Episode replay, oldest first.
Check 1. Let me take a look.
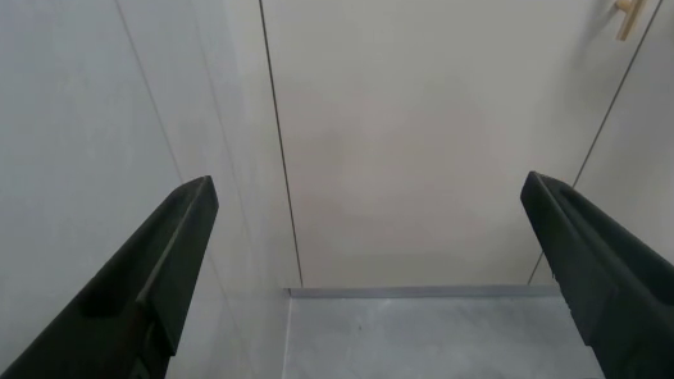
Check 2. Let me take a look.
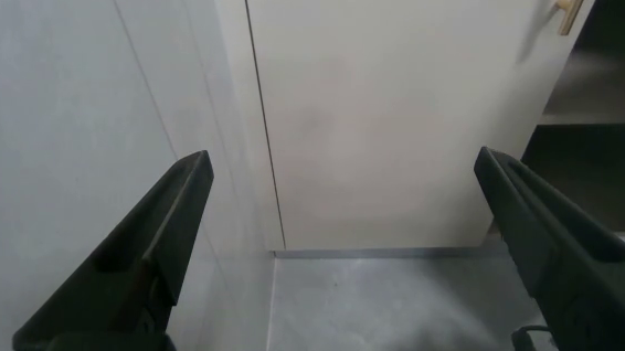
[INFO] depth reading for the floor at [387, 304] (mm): 737
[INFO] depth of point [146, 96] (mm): 237
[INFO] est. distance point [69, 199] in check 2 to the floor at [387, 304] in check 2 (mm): 678
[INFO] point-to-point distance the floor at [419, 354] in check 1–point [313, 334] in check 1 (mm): 194
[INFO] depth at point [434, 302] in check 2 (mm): 737
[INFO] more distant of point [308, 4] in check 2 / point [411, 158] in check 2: point [411, 158] in check 2
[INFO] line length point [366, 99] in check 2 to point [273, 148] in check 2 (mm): 161
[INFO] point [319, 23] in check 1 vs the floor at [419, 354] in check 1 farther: floor at [419, 354] in check 1
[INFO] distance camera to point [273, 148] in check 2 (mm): 558
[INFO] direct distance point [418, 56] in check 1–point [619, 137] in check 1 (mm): 274
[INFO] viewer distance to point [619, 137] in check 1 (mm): 500
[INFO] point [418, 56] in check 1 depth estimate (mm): 438
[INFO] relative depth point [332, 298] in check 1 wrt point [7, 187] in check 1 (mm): 661
